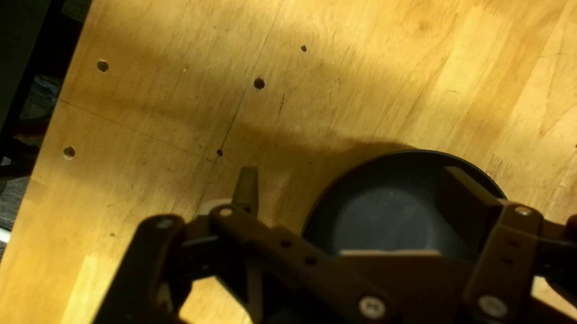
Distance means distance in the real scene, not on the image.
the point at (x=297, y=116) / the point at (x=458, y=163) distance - 14.1 cm.
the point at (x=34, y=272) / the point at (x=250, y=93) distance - 26.2 cm.
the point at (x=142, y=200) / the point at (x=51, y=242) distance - 9.4 cm.
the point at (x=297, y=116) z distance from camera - 30.7 cm.
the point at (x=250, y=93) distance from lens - 30.3 cm.
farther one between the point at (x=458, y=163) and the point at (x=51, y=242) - The point at (x=51, y=242).
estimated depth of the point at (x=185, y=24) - 29.3 cm.
